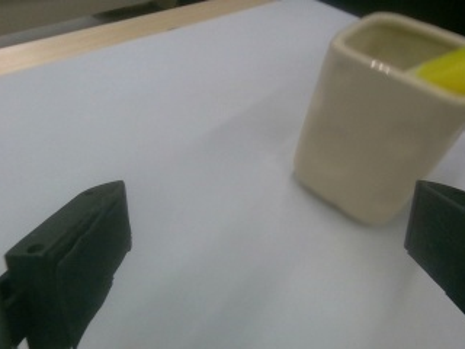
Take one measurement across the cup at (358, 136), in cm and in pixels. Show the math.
Real size ≈ 12.9 cm
Endpoints: (315, 194), (439, 29)
Size in the image = √((439 − 315)² + (194 − 29)²) = 206 px
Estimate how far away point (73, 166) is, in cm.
23.1
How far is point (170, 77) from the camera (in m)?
0.32
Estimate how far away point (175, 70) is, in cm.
33.4
